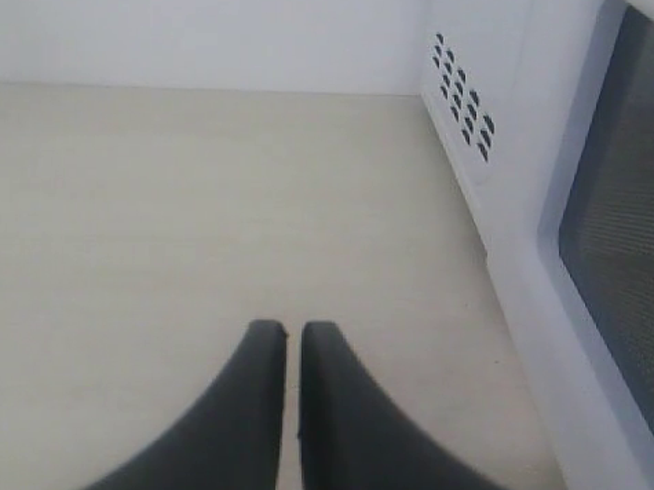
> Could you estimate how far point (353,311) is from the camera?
Approximately 404 mm.
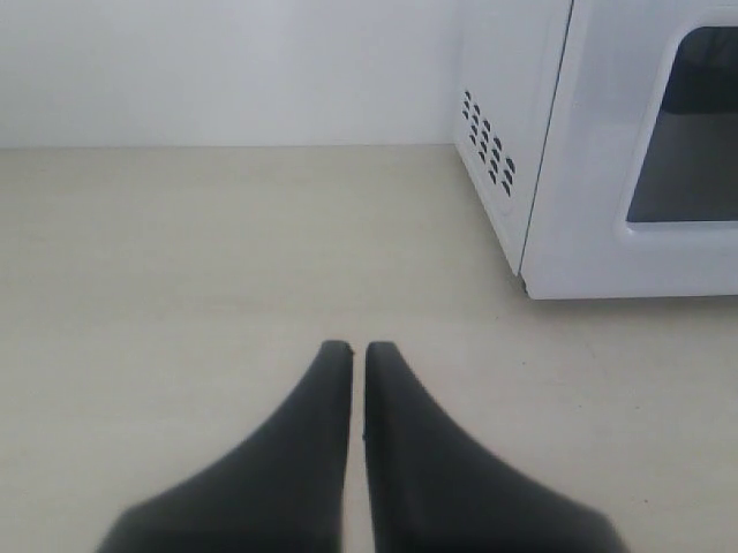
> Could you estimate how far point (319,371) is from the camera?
Approximately 100 mm.
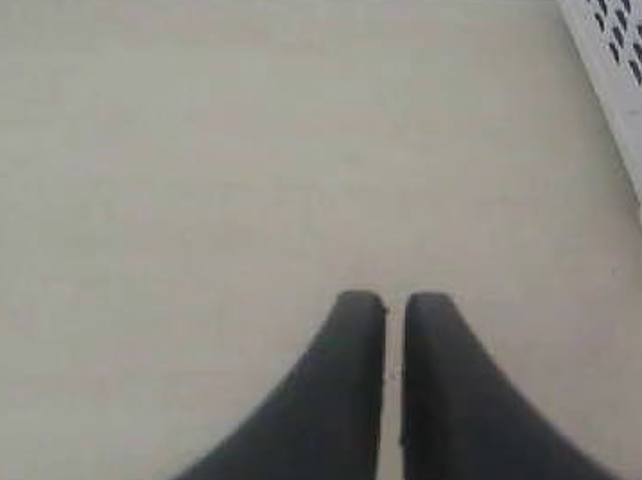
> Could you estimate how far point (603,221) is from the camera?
Approximately 431 mm.
